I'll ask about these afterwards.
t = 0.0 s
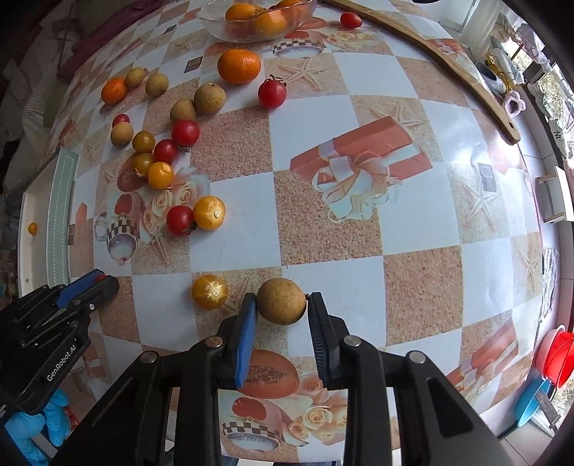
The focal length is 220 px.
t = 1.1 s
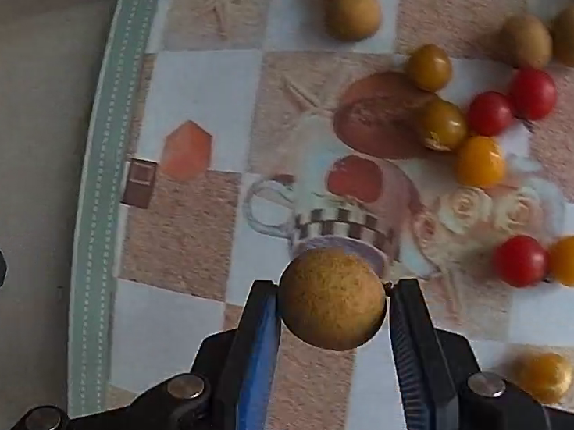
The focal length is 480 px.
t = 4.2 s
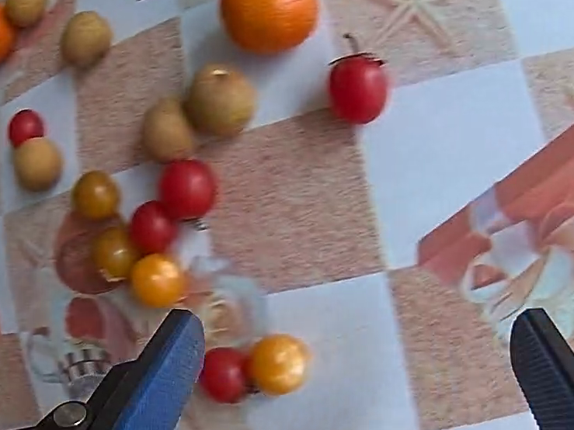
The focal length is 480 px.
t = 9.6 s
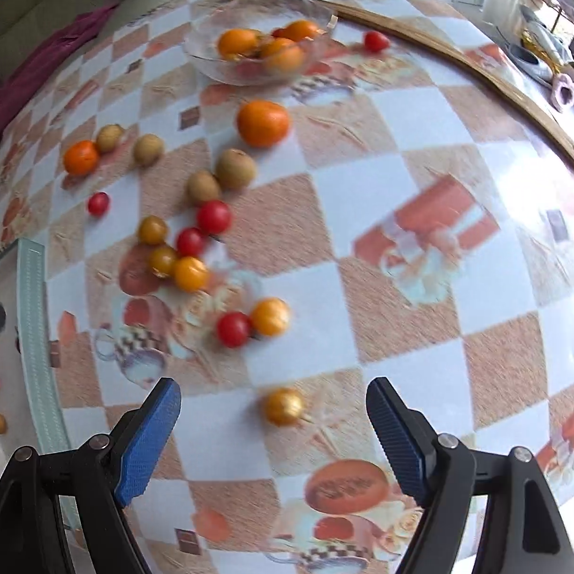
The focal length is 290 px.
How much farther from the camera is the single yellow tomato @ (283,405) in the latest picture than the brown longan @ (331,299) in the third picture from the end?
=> 4.6 cm.
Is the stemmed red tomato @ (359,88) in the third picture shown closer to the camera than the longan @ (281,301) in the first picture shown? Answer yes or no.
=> No.
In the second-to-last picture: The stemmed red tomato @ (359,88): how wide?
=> Approx. 2.1 cm.
